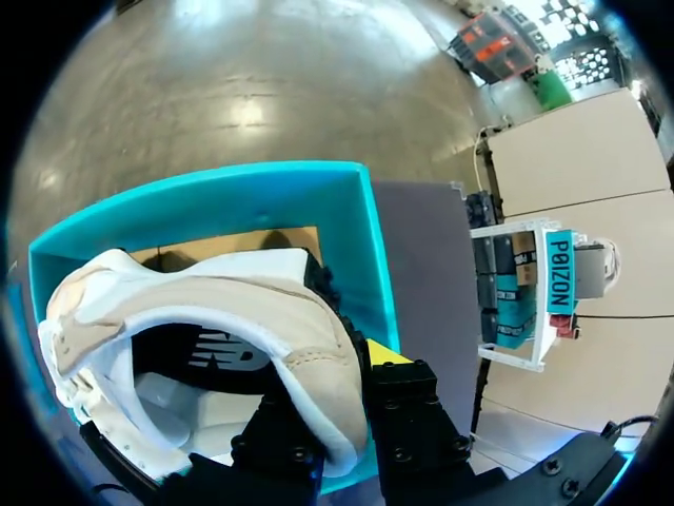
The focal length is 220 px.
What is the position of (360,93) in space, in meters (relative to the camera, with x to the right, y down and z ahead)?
(0.061, -1.183, 1.261)

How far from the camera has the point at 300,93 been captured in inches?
42.75

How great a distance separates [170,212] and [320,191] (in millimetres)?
130

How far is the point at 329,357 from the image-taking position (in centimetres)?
7.1

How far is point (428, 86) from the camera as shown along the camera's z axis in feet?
5.206

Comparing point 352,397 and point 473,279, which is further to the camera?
point 473,279

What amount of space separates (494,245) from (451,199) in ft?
3.025

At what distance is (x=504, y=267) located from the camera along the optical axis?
102.9cm

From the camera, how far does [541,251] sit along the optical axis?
0.785m

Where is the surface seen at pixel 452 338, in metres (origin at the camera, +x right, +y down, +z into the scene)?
(0.195, 0.155, 0.382)

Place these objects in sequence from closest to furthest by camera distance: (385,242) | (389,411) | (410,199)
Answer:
(389,411) < (385,242) < (410,199)

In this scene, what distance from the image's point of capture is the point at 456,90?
5.944ft

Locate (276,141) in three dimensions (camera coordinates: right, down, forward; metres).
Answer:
(-0.406, -0.630, 1.024)

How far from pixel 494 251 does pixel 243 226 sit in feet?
4.187

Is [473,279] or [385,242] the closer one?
[385,242]

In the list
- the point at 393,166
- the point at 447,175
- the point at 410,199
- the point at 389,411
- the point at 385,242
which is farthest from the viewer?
the point at 447,175

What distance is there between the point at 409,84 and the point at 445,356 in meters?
2.086

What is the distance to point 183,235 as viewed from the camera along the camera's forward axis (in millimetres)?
188

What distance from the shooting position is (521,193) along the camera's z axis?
57.39 inches

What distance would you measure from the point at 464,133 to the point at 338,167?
2257mm

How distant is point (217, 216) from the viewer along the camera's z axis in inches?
6.81

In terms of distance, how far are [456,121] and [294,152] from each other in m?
1.656

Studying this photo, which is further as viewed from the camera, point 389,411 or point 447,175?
point 447,175
